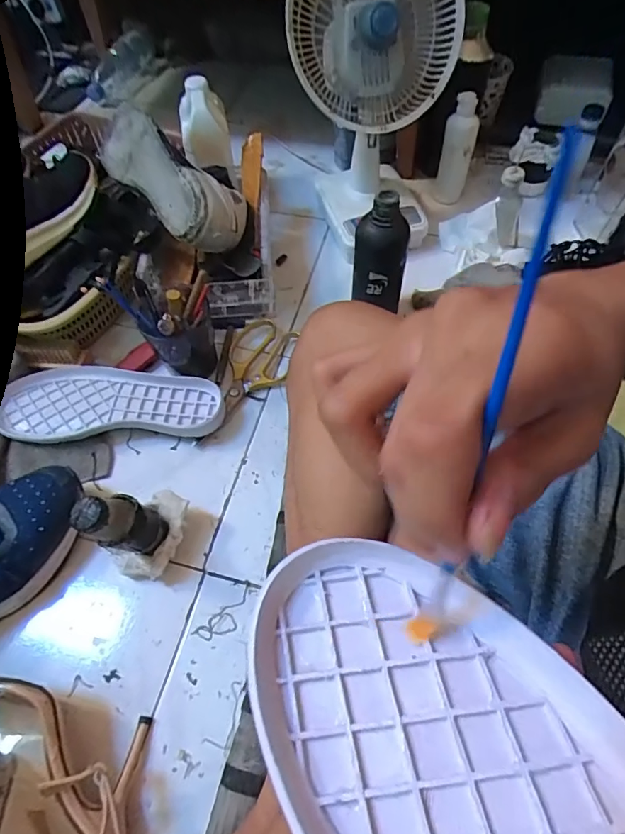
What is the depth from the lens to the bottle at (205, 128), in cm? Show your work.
Edge pixels: (197, 75), (209, 167)
Real size across the line of sight ≈ 13.6 cm
Size in pixels = sqrt((209 - 197)^2 + (167 - 75)^2) = 93 px
Focal length ≈ 470 px
Distance from the camera = focal length * real size / size in pixels = 470 * 13.6 / 93 = 68.7 cm
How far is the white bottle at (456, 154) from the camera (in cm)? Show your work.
Edge pixels: (470, 91), (445, 204)
Real size across the line of sight ≈ 18.1 cm
Size in pixels = sqrt((470 - 445)^2 + (204 - 91)^2) = 116 px
Distance from the camera = focal length * real size / size in pixels = 470 * 18.1 / 116 = 73.3 cm
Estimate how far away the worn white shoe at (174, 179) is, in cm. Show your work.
Edge pixels: (107, 131), (239, 242)
Real size across the line of sight ≈ 22.6 cm
Size in pixels = sqrt((239 - 107)^2 + (242 - 131)^2) = 172 px
Distance from the camera = focal length * real size / size in pixels = 470 * 22.6 / 172 = 61.8 cm
